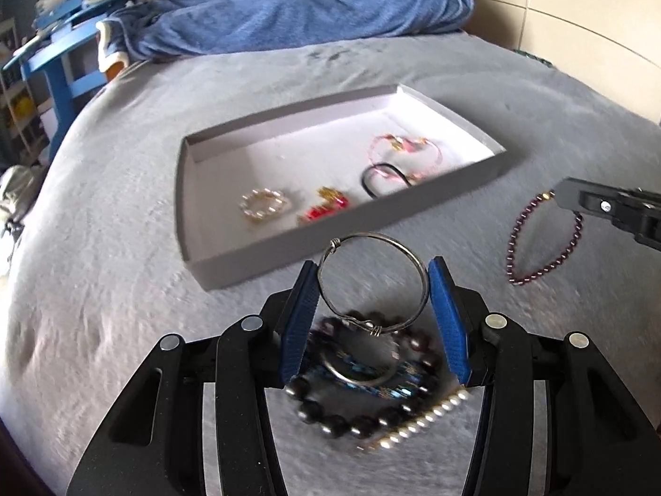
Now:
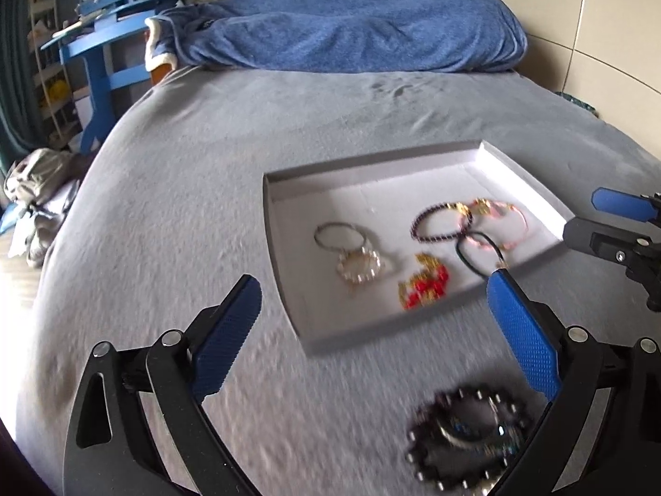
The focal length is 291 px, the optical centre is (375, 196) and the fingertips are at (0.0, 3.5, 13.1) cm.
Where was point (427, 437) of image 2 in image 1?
[310, 370]
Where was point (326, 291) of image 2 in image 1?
[229, 228]
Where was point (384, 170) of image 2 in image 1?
[299, 120]
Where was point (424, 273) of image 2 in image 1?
[323, 206]
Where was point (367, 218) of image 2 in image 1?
[277, 164]
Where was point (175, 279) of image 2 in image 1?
[111, 238]
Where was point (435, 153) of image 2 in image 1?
[351, 100]
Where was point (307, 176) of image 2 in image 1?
[225, 134]
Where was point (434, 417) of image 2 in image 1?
[318, 348]
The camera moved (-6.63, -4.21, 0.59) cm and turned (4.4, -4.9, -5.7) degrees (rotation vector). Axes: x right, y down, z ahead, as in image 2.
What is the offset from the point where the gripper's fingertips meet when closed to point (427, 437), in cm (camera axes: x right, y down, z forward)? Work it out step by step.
Match in image 1: (310, 370)
Lens distortion: too large to triangulate
Depth by eye ≈ 12.7 cm
Right of the camera ≈ 3.1 cm
Down from the camera ≈ 14.4 cm
From the fingertips = (right, down, depth) - fingertips = (3.1, 14.4, 12.7) - (0.0, 3.5, 13.1) = (3.1, 10.9, -0.4) cm
If I closed now, would that point be between the fingertips? no
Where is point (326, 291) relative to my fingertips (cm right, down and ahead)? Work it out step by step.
Match in image 1: (229, 228)
Lens distortion: too large to triangulate
Depth by eye ≈ 22.0 cm
Right of the camera ≈ -3.9 cm
Down from the camera ≈ 7.6 cm
From the fingertips = (right, down, depth) - fingertips = (-3.9, 7.6, 22.0) - (0.0, 3.5, 13.1) = (-3.9, 4.1, 8.9) cm
If I closed now, would that point be between the fingertips? no
